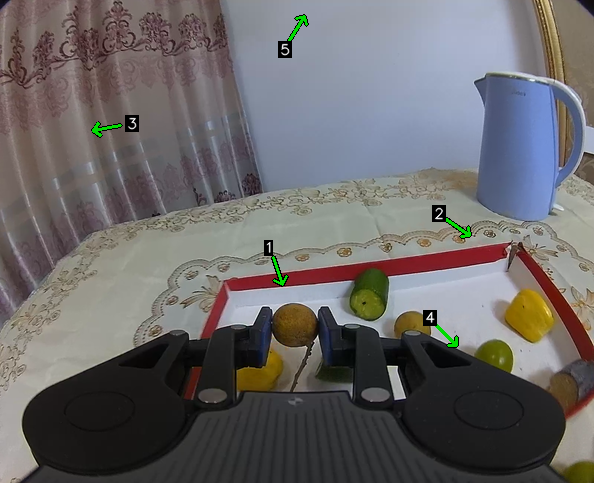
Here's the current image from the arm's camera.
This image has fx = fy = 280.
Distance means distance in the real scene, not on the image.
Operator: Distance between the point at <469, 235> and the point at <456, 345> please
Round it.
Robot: 0.19m
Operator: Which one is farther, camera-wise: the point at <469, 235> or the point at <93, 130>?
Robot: The point at <93, 130>
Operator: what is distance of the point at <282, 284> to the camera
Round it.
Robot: 0.27m
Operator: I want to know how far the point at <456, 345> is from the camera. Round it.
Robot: 0.19m
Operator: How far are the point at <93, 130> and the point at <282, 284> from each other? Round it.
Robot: 0.82m
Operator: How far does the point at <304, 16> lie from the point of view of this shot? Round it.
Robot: 0.84m
